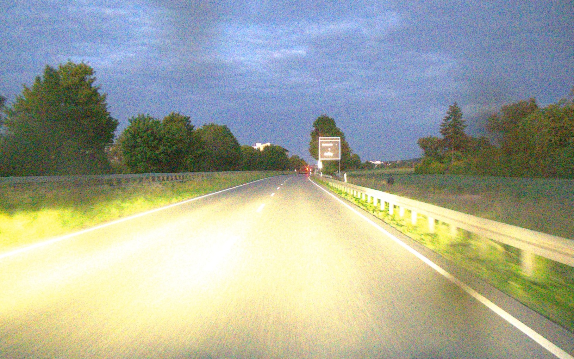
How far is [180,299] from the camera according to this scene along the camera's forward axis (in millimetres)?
6662

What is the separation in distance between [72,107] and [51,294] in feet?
146

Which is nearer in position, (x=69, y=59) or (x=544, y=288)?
(x=544, y=288)

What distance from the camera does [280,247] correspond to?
11.1m

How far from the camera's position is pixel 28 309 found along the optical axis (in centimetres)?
623

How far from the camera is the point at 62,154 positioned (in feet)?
168

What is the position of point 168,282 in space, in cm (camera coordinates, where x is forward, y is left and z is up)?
(771, 158, -131)

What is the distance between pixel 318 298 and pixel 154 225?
917 cm

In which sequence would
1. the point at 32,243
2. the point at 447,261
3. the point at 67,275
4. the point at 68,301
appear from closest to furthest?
the point at 68,301 < the point at 67,275 < the point at 447,261 < the point at 32,243

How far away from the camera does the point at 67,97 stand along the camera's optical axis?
2034 inches

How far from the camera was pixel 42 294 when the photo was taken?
22.9ft

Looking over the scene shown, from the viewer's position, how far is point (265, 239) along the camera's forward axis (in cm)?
1241

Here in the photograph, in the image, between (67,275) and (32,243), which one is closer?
(67,275)

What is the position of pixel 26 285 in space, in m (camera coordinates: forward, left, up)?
(7.51, 3.35, -1.29)

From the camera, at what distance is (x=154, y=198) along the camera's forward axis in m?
23.9

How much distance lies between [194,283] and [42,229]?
658 centimetres

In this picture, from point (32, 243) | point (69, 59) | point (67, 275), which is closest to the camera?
point (67, 275)

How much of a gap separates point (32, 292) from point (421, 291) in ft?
15.7

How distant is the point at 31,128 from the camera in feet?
145

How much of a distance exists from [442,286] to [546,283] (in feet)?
5.56

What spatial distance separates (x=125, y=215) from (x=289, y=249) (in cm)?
877

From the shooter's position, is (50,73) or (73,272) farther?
(50,73)

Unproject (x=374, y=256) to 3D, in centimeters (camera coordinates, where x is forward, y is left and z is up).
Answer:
(1000, -155, -129)
